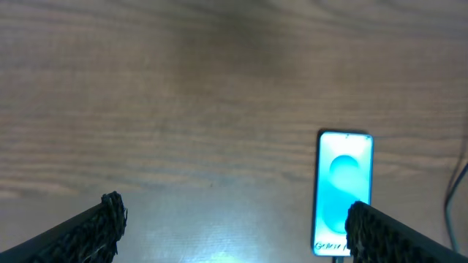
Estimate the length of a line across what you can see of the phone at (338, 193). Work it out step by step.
Physical size ≈ 7.5 cm
Edges: (314, 192), (370, 195)
Size in the image = √((370 - 314)² + (195 - 192)²) = 56 px
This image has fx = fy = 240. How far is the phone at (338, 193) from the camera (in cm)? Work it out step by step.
Depth = focal length × physical size / size in the image = 240 × 7.5 / 56 = 32.1 cm
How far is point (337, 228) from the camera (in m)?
0.301
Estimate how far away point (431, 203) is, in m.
0.329
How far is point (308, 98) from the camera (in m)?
0.311
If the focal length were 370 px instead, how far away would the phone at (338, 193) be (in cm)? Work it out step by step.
Depth = focal length × physical size / size in the image = 370 × 7.5 / 56 = 49.6 cm
